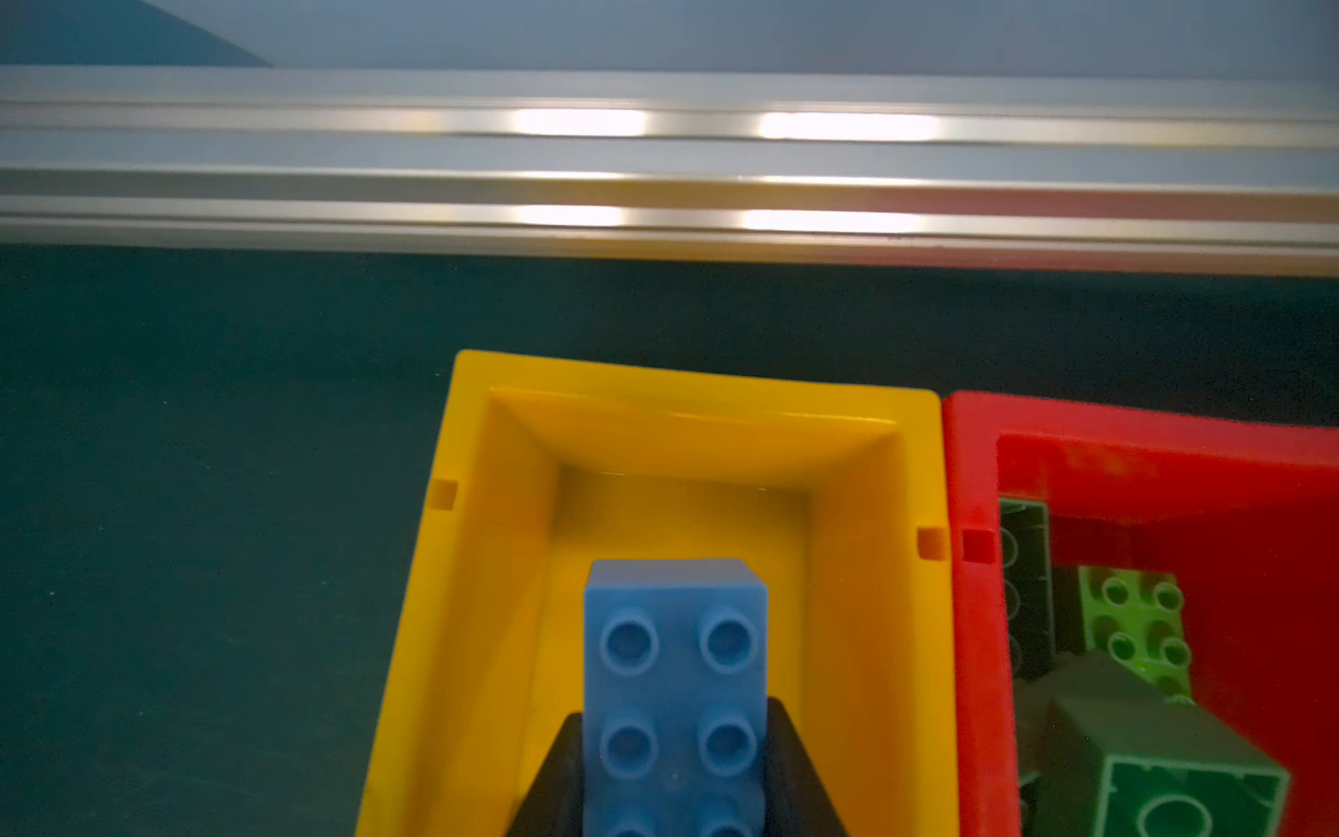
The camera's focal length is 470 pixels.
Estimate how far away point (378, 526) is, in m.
0.188
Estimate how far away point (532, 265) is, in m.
0.211
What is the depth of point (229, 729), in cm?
17.4
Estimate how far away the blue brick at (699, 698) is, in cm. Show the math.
Physical size: about 3.1 cm
Edge pixels: (584, 697), (765, 699)
Apparent size = sqrt((765 - 584)^2 + (699 - 697)^2) = 181 px
Depth = focal length * physical size / apparent size = 470 * 3.1 / 181 = 8.0 cm
